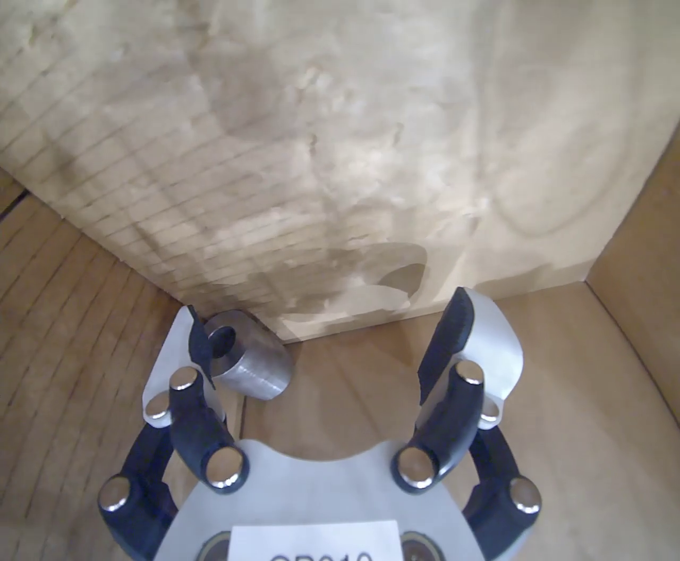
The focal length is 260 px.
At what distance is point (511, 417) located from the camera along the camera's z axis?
141 mm

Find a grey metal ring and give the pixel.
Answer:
[255, 367]

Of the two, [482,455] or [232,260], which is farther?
[232,260]

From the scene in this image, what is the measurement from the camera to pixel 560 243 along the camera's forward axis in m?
0.143

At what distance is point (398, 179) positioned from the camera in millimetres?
111

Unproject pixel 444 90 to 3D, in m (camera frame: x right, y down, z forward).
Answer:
(0.040, -0.067, 0.085)

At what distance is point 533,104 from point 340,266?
4.37 inches

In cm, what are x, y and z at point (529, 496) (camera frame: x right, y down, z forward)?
(5.2, 5.6, 6.4)

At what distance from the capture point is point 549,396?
14.3 cm

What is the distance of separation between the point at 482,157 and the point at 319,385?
168mm

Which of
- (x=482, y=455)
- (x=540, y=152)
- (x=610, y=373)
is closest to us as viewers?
(x=482, y=455)

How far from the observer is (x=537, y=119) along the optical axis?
0.303 feet

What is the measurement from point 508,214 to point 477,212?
18mm

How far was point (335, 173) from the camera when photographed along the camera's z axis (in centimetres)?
10.7

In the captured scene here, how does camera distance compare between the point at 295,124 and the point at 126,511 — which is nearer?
the point at 126,511

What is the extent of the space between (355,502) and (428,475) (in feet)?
0.058

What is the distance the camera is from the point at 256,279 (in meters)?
0.157

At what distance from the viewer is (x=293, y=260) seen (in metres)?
0.146
